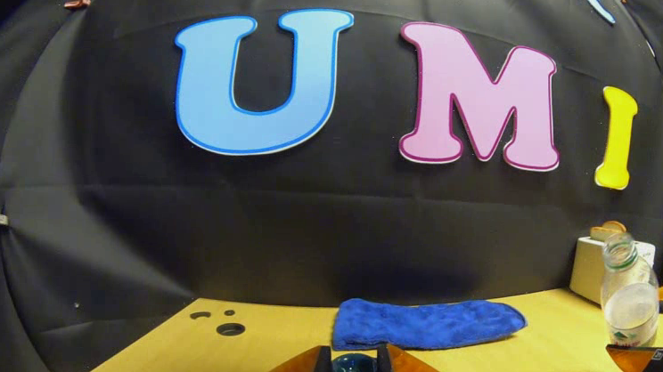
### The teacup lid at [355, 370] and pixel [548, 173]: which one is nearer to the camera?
The teacup lid at [355, 370] is closer to the camera.

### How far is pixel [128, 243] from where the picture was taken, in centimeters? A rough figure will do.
Pixel [128, 243] sits about 48 cm away.

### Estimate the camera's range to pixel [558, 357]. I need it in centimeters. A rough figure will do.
Pixel [558, 357] sits about 23 cm away.

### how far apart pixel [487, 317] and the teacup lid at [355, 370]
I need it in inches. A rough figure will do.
Looks like 16 in.

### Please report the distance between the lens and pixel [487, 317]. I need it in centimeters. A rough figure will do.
38 cm from the camera.

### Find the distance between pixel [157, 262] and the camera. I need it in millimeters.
Estimated at 502 mm.

